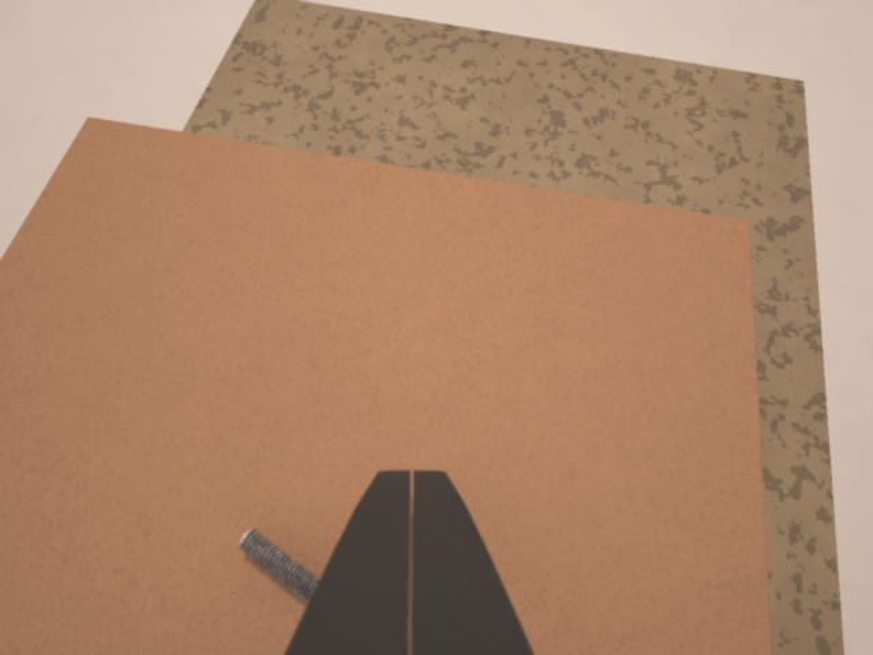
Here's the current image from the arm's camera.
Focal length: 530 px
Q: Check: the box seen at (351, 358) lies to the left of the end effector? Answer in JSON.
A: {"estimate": true}
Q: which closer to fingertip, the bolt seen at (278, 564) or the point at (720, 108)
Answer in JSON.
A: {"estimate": "bolt seen at (278, 564)"}
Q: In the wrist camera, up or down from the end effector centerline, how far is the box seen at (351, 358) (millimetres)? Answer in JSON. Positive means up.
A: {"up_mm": 22}
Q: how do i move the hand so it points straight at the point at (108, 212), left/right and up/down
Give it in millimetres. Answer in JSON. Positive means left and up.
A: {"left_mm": 100, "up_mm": 63}
